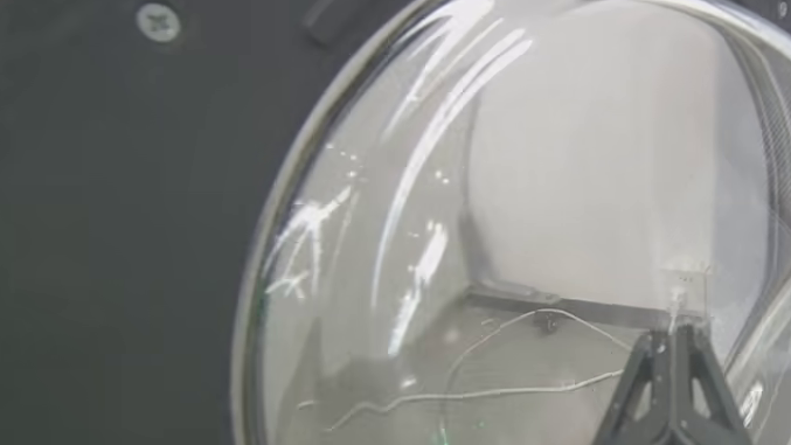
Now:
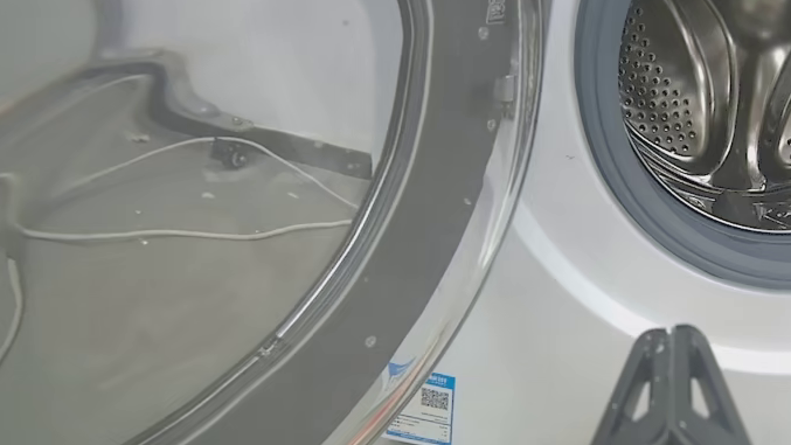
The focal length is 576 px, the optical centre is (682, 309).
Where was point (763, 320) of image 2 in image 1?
out of view
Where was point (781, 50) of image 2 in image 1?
out of view
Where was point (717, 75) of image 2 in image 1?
out of view
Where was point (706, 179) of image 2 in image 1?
out of view
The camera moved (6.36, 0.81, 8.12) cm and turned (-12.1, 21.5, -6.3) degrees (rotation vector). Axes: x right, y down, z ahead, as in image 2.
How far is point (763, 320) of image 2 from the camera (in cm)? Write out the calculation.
Same point in image 1: out of view, so can't triangulate
Depth ~ 51.2 cm
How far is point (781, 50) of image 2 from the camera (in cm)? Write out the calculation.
Same point in image 1: out of view, so can't triangulate
Depth ~ 73.3 cm
